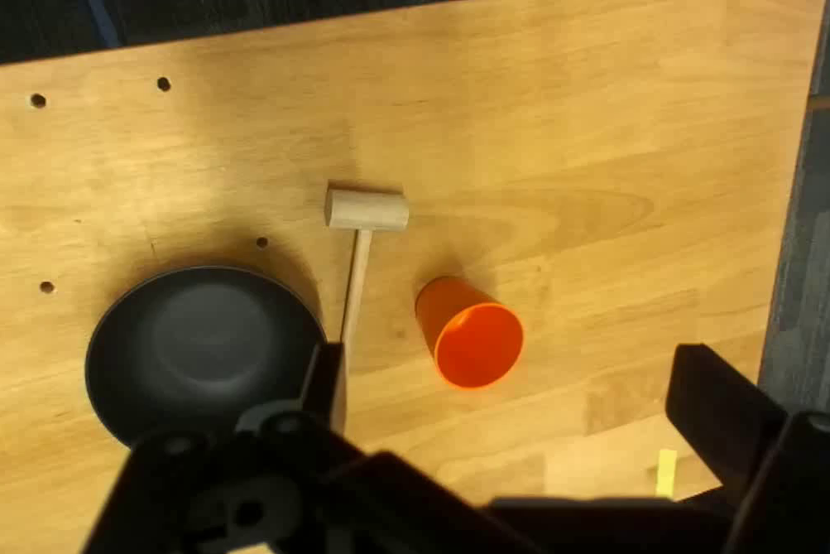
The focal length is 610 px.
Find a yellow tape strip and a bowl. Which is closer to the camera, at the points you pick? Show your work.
Yellow tape strip: pixel (664, 472), depth ≈ 74.0 cm
Bowl: pixel (206, 352), depth ≈ 50.8 cm
Depths: 50.8 < 74.0
Answer: bowl
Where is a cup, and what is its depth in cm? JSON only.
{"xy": [474, 335], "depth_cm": 54.8}
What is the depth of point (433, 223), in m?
0.526
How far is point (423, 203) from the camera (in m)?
0.516
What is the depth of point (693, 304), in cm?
64.4
